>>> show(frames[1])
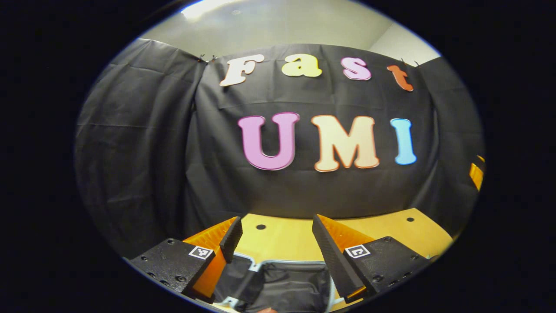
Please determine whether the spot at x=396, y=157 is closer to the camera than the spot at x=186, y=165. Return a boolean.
true
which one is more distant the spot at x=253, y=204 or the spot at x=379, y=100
The farther one is the spot at x=253, y=204.
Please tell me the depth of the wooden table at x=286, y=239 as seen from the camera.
Maybe 20.6 inches.
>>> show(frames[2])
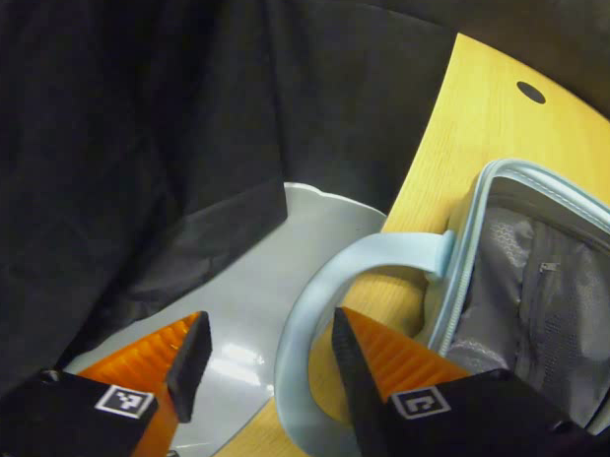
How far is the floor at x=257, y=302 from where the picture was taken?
It's 34.2 inches away.
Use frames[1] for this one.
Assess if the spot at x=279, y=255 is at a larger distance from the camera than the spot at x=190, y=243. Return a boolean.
true
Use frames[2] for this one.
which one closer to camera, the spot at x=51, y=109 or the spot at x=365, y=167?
I'd say the spot at x=51, y=109.
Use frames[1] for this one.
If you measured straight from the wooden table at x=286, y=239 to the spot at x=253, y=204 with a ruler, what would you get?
About 12.3 inches.
